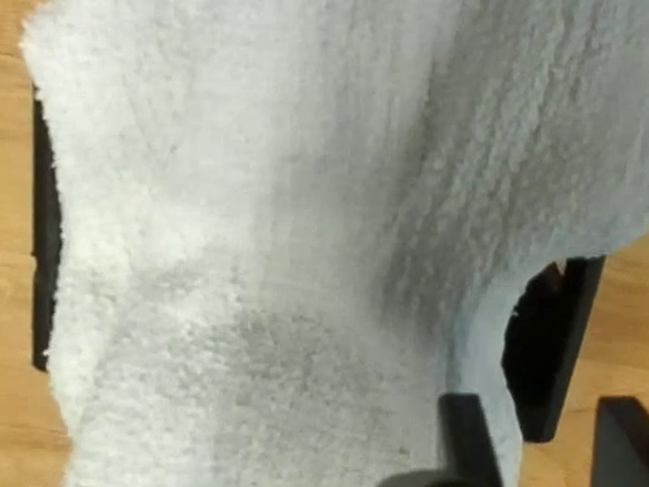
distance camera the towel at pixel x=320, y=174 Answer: about 0.19 m
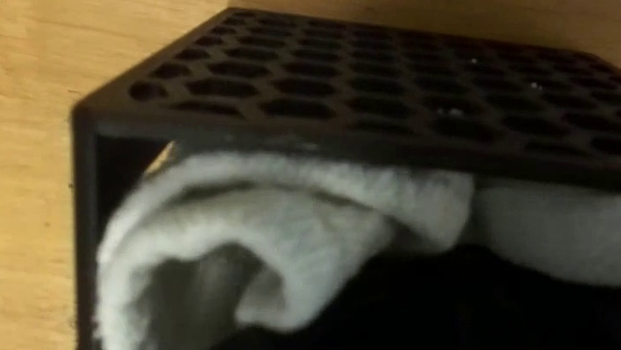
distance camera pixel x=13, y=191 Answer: about 0.26 m
